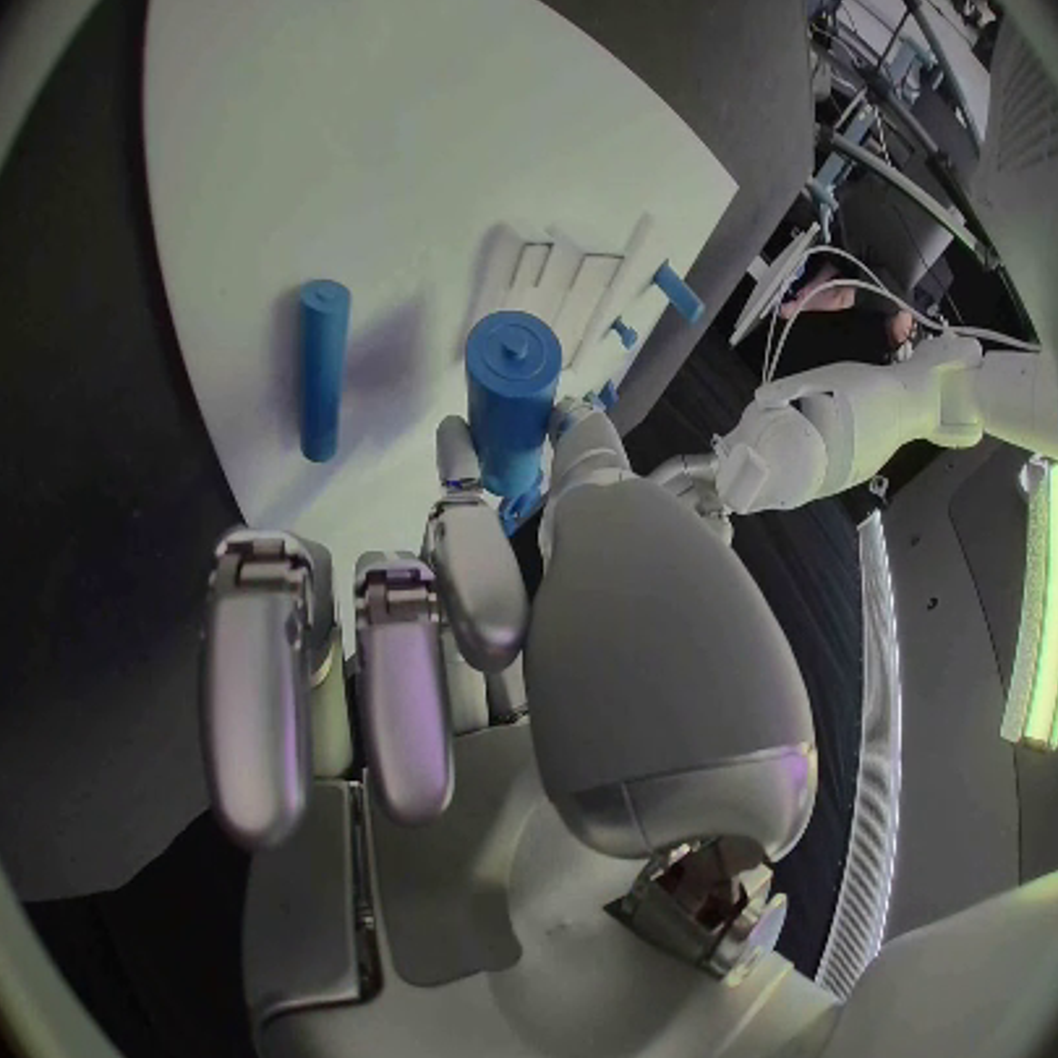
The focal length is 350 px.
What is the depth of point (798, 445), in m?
0.28
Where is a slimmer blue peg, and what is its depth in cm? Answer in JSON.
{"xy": [317, 364], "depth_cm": 8.4}
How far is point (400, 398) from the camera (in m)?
0.14
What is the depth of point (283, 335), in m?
0.08
